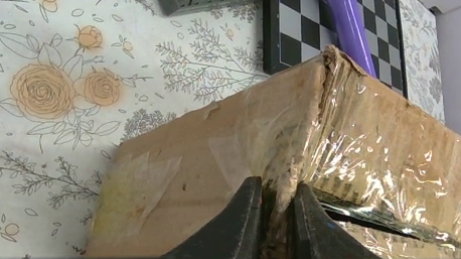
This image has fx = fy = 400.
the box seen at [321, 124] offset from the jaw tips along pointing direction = 12 mm.
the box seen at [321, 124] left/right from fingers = Right by 15 mm.
